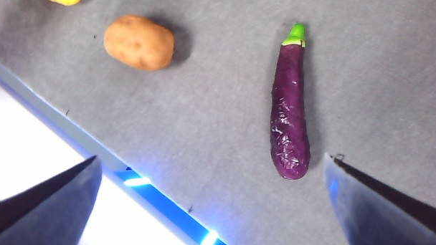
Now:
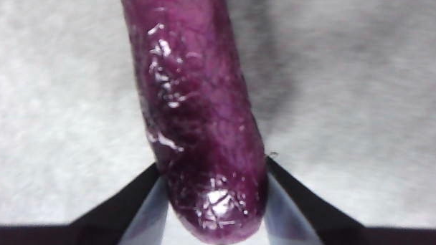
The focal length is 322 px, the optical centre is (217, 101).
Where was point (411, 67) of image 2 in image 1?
[357, 126]
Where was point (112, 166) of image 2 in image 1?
[239, 155]
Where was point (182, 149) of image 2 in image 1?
[281, 132]
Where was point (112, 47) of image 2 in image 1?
[251, 108]
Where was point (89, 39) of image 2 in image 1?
[243, 104]
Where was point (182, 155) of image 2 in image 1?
[281, 134]
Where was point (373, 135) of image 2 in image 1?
[345, 150]
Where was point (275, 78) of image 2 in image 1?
[310, 125]
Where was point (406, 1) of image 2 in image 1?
[355, 104]
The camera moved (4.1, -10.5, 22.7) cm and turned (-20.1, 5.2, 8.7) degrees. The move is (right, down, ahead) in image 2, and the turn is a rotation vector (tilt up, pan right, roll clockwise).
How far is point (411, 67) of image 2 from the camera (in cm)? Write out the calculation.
Match in image 1: (357, 126)
Lens distortion: small
Corrected for the turn = (357, 126) rotated by (20.1, -5.2, -8.7) degrees = (322, -8)
Disparity in x = 322 - 411 = -89 px
Pixels from centre = 322 - 217 = 105 px
Depth = (focal length * move right - pixels from centre * move ahead) / disparity = (322 * 4.1 - 105 * 22.7) / (-89) = (1320.2 - 2383.5) / (-89) = -1063.3 / (-89) = 11.9 cm
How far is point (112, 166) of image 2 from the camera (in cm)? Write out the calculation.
Match in image 1: (239, 155)
Lens distortion: small
Corrected for the turn = (239, 155) rotated by (20.1, -5.2, -8.7) degrees = (209, 39)
Disparity in y = 39 - 166 = -127 px
Pixels from centre = 39 - 101 = -62 px
Depth = (focal length * move down - pixels from centre * move ahead) / disparity = (322 * (-10.5) - (-62) * 22.7) / (-127) = (-3381 - (-1407.4)) / (-127) = -1973.6 / (-127) = 15.5 cm
